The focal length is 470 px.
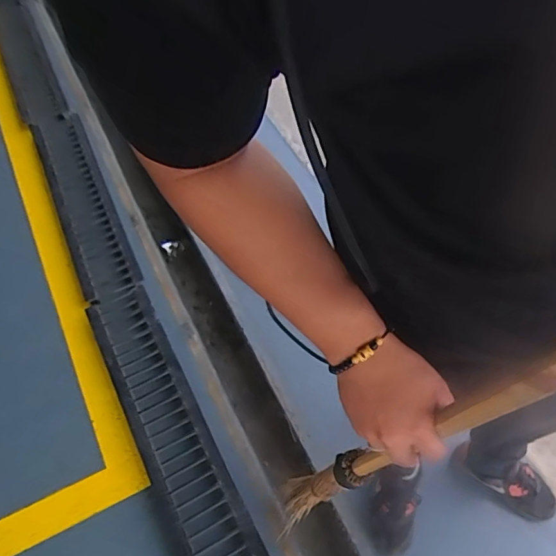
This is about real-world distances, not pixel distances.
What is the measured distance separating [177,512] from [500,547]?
2.666 feet

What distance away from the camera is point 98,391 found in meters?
1.397

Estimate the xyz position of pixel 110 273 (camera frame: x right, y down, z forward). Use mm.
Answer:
(-513, 1, 1589)

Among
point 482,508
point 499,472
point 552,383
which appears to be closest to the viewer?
point 552,383

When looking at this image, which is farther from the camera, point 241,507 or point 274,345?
point 274,345

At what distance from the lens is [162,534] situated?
1.117 metres

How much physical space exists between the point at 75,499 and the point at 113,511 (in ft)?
0.325

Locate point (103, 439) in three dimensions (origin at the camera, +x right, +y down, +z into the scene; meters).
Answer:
(-0.463, 0.443, 1.295)

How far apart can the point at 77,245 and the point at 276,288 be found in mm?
1412

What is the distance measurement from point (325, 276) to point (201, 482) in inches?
38.20

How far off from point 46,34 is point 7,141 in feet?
2.266

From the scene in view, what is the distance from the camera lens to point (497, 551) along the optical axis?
1036 mm

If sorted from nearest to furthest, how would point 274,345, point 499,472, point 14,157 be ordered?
1. point 499,472
2. point 274,345
3. point 14,157

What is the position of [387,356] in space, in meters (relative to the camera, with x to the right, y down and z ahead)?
(0.095, 0.068, 0.396)

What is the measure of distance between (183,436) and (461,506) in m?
0.764

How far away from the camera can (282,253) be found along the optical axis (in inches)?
15.80

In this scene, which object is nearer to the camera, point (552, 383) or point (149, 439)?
point (552, 383)

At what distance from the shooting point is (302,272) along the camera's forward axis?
1.321 ft

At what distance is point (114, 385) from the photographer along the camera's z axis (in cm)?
136.4

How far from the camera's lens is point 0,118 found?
1970 millimetres

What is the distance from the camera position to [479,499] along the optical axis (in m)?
1.120

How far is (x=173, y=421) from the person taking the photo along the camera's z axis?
1.317 m

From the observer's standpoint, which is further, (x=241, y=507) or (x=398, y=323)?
(x=241, y=507)
